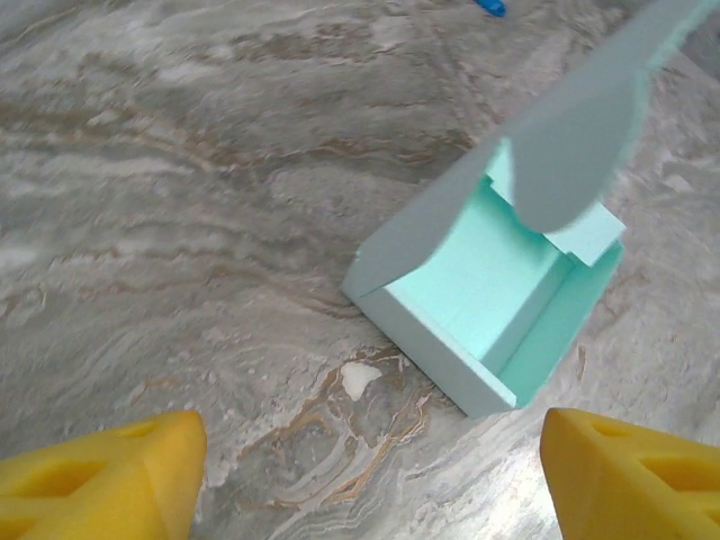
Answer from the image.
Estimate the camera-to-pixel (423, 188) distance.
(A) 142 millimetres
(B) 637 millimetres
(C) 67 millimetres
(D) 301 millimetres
(D) 301 millimetres
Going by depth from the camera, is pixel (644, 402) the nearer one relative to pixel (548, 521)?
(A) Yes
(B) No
(B) No
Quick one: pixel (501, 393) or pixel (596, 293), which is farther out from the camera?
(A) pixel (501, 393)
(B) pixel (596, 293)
(B) pixel (596, 293)
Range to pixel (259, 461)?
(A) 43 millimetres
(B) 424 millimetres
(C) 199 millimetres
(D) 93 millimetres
(C) 199 millimetres
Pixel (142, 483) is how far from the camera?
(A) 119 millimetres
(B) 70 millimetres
(B) 70 millimetres
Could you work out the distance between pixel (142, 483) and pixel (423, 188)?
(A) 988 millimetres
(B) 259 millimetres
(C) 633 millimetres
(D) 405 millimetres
(B) 259 millimetres
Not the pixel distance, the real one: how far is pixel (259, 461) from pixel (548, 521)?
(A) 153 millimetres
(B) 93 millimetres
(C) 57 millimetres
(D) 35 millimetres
(A) 153 millimetres
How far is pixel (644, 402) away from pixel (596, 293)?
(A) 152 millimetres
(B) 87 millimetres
(B) 87 millimetres
